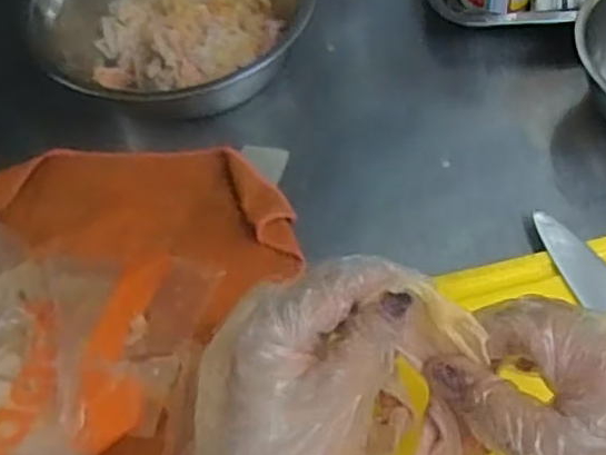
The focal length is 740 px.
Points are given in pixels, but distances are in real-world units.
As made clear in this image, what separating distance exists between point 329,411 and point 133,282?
0.216 meters

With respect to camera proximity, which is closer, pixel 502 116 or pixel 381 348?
pixel 381 348

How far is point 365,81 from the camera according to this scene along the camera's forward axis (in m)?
0.646

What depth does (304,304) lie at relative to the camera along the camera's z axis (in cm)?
30.9

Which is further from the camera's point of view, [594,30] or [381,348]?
[594,30]

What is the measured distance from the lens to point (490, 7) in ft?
2.098

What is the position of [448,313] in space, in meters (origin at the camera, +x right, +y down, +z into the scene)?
(0.062, 0.036, 0.311)

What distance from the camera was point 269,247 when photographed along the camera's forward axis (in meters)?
0.561

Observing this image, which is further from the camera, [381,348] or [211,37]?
[211,37]

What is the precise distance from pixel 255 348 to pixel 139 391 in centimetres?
15.1

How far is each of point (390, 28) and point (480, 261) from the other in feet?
0.824

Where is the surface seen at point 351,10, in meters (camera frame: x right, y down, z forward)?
(0.046, -0.201, 0.681)

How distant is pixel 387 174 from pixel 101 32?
0.975 ft

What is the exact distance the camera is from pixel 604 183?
1.854ft

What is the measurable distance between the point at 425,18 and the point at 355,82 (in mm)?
96

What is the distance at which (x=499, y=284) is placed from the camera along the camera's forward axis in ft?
1.687

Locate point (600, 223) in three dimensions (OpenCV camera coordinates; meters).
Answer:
(0.230, -0.003, 0.544)

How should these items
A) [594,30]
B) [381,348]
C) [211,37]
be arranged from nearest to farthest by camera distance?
[381,348] → [594,30] → [211,37]

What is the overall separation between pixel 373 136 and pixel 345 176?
1.86 inches

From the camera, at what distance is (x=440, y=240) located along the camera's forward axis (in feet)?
1.814

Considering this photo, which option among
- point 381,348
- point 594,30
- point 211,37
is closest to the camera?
point 381,348

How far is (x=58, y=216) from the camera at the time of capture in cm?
60.6

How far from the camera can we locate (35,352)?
0.494m
